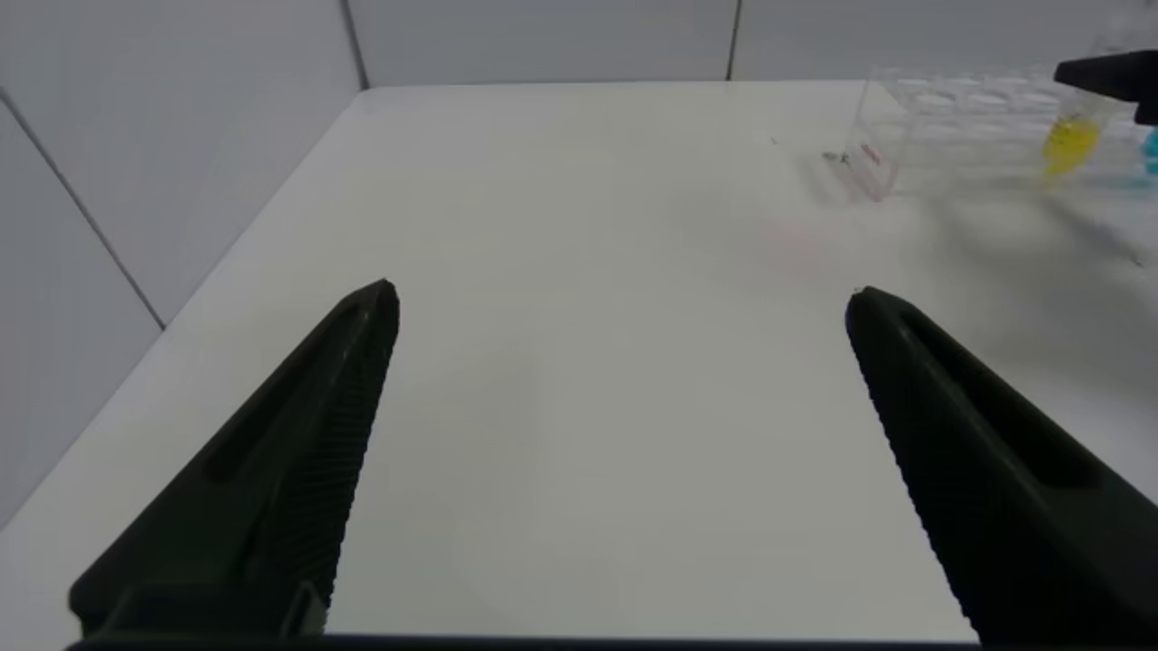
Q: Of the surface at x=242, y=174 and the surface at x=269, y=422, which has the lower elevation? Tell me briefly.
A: The surface at x=242, y=174 is lower.
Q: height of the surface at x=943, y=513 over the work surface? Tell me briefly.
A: Its height is 15.5cm.
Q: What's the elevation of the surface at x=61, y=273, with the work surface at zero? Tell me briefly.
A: Its height is 6.9cm.
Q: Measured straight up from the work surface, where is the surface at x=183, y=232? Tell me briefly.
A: Its height is 3.6cm.
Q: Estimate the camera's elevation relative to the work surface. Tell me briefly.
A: The camera is at 23.6cm.
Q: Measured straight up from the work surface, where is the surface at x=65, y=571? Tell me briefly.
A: Its height is 0.0cm.
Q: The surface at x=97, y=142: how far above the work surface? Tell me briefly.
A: Its height is 10.8cm.
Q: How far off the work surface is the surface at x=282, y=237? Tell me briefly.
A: It's 0.0cm up.
